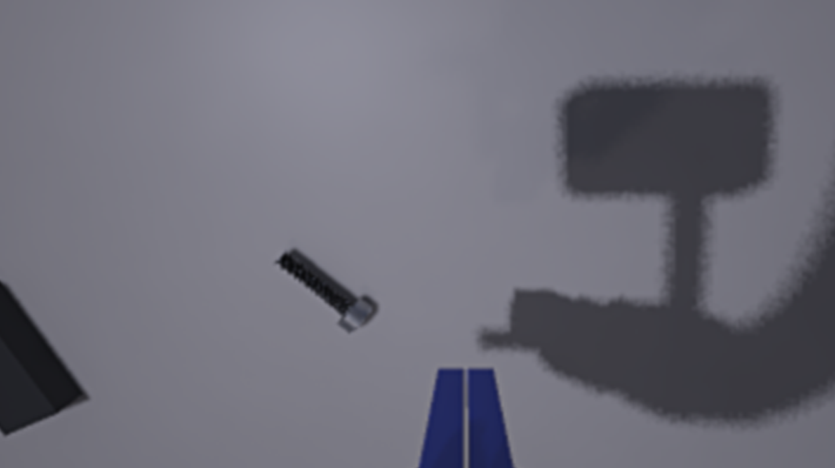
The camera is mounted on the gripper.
[request] Which of the two, the point at (x=478, y=184) or the point at (x=118, y=128), is closer to the fingers of the gripper?
(A) the point at (x=478, y=184)
(B) the point at (x=118, y=128)
[reply] A
[request] How big is the gap between the gripper tips and the bolt?
(A) 159 mm
(B) 102 mm
[reply] B
